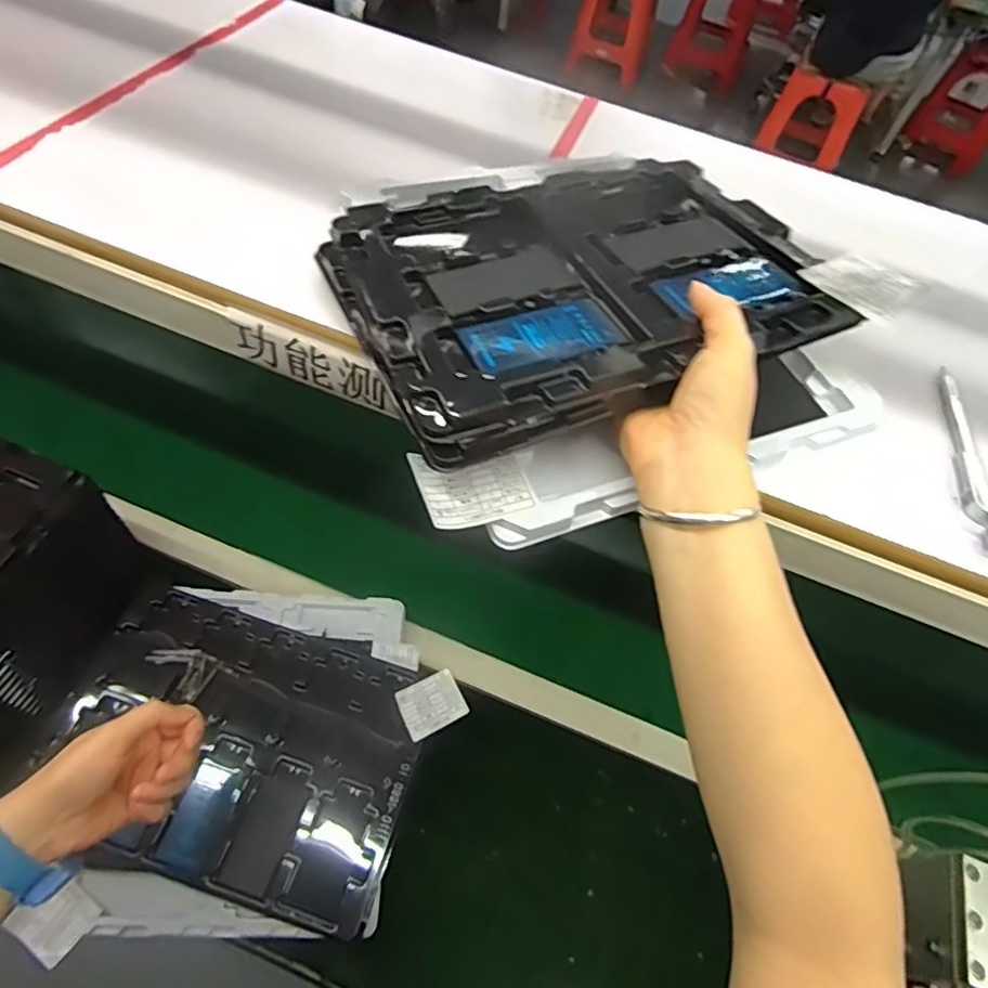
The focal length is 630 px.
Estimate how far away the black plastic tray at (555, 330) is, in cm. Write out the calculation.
Endpoints: (368, 358), (770, 216)
Actual size ≈ 26.2 cm
Size in pixels = sqrt((770 - 368)^2 + (358 - 216)^2) = 426 px
Depth = focal length * actual size / size in pixels = 630 * 26.2 / 426 = 38.7 cm
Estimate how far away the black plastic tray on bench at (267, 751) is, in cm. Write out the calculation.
Endpoints: (56, 714), (403, 800)
Actual size ≈ 33.6 cm
Size in pixels = sqrt((403 - 56)^2 + (800 - 714)^2) = 357 px
Depth = focal length * actual size / size in pixels = 630 * 33.6 / 357 = 59.3 cm
